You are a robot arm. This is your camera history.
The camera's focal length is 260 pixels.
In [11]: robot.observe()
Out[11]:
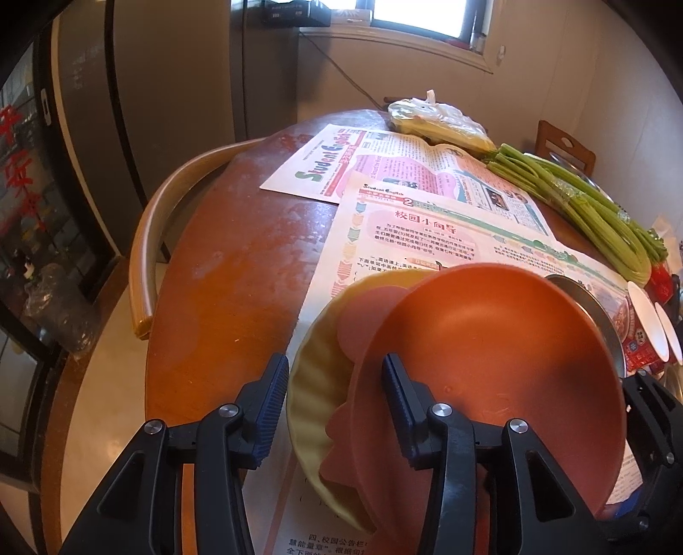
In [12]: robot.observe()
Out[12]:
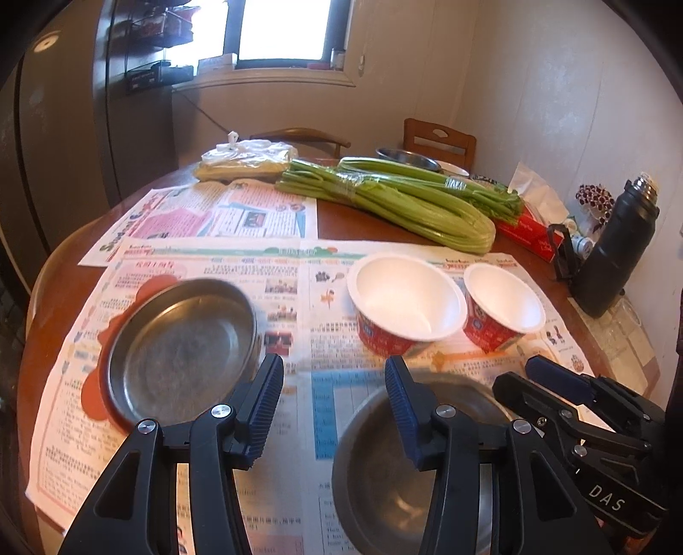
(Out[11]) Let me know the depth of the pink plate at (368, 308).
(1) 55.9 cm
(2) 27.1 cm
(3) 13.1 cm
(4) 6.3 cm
3
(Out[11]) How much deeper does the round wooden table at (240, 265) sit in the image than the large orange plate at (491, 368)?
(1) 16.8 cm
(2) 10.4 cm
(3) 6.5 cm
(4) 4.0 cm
3
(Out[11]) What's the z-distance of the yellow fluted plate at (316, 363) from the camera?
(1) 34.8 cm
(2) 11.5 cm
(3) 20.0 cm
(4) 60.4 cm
2
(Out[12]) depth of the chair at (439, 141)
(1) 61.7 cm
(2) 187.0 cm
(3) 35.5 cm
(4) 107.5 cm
4
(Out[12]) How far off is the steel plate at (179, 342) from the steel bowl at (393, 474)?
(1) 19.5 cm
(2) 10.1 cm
1
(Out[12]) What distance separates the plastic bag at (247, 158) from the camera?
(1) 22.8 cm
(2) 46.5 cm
2
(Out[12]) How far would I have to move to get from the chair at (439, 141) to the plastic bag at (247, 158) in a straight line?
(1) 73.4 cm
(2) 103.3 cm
2
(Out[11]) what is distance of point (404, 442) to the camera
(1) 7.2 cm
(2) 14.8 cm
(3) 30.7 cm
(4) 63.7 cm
1
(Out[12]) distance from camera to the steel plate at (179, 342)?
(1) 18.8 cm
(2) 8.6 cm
1
